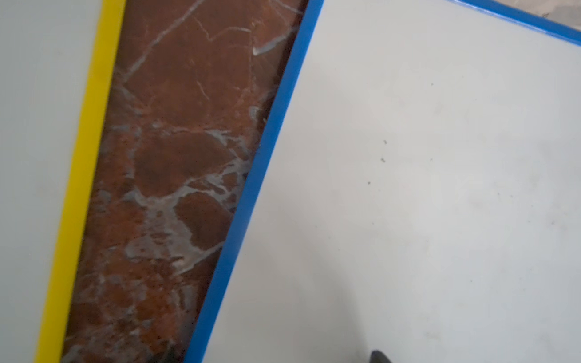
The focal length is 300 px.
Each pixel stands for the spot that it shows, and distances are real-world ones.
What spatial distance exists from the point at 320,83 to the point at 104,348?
0.112 m

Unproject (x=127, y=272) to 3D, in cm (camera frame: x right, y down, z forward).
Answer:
(-5.1, 2.6, 8.7)

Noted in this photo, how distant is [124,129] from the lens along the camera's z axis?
9.0 cm

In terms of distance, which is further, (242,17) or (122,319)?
(242,17)

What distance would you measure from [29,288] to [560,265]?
0.589ft

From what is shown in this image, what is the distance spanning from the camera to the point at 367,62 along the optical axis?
12.2 cm

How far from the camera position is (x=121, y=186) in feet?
0.289

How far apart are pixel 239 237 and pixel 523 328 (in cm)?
11.0

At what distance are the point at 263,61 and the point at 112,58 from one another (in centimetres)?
5.2

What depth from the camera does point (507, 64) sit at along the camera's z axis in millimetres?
128

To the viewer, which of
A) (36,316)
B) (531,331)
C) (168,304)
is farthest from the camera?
(531,331)

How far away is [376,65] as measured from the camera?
0.122m

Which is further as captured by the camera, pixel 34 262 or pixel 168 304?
pixel 168 304

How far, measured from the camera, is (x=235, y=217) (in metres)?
0.105

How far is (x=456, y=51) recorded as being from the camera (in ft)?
0.412

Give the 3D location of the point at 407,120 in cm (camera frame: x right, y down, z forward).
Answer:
(4.3, -2.1, 11.8)

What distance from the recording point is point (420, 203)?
11.3 centimetres

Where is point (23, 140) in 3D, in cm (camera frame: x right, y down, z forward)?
(-7.0, -1.0, 7.3)

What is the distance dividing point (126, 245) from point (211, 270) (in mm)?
29

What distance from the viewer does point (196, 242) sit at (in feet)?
0.326

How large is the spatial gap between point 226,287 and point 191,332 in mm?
18

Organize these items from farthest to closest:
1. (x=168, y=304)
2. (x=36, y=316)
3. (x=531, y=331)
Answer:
(x=531, y=331), (x=168, y=304), (x=36, y=316)
